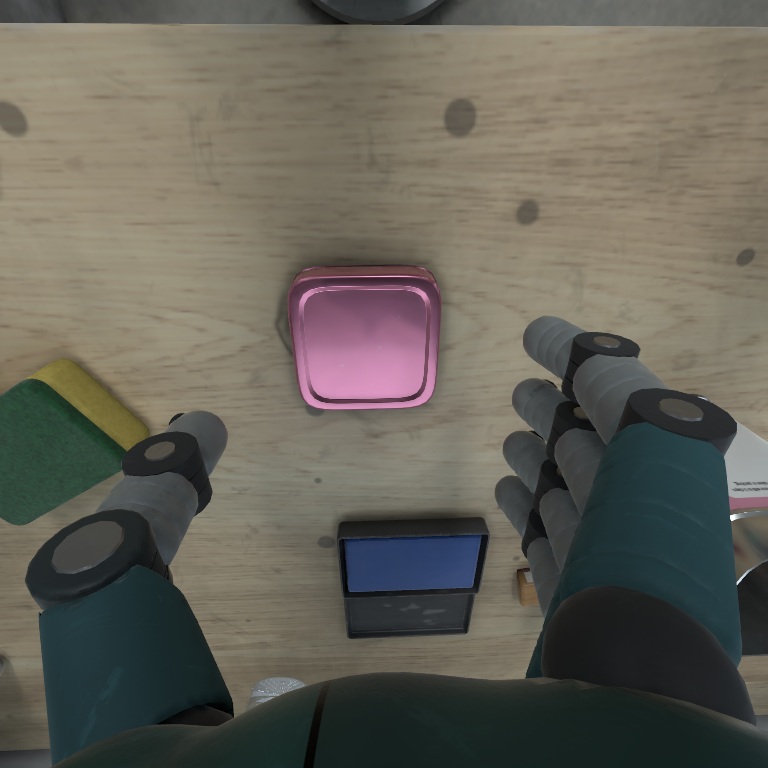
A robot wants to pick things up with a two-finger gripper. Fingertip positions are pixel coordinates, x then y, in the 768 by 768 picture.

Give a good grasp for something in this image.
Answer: [[282, 337], [447, 335]]

